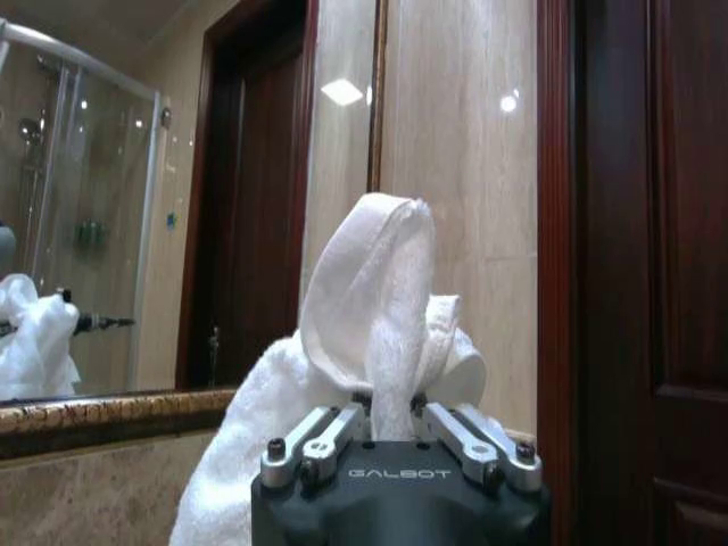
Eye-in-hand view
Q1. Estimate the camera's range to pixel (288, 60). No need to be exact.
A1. approx. 1.55 meters

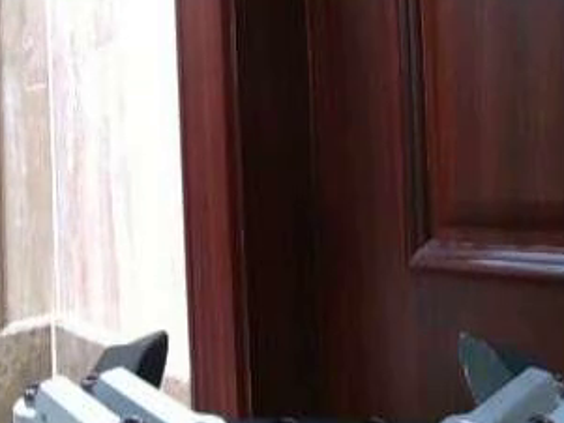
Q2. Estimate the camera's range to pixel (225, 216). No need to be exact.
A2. approx. 0.59 meters

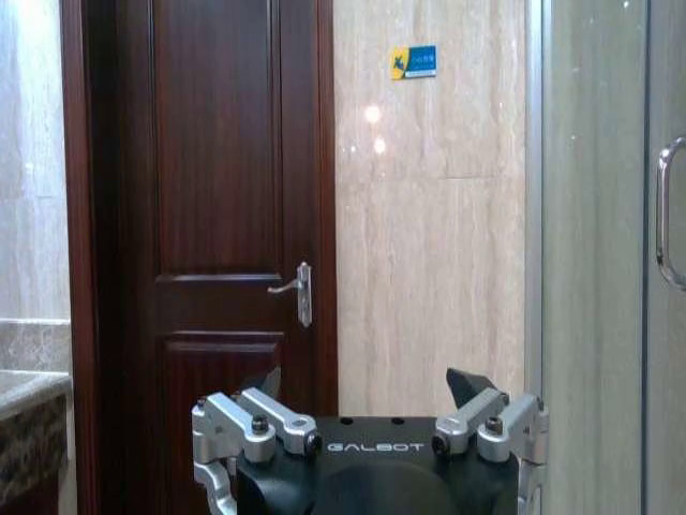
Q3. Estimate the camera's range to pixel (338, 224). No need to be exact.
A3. approx. 0.98 meters

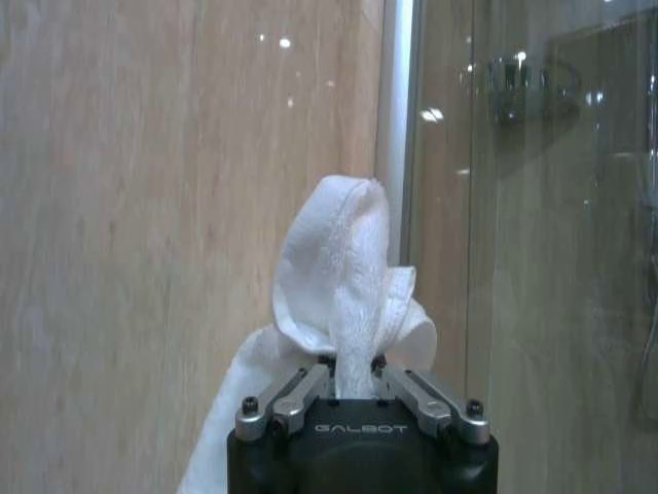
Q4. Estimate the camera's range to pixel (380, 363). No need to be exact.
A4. approx. 0.17 meters

